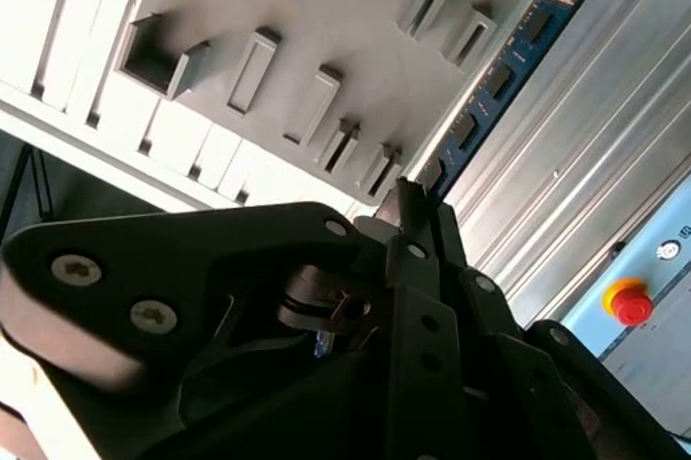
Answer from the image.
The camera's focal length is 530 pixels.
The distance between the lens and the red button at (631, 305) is 40.0 cm.
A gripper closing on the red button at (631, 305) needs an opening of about 2.6 cm.
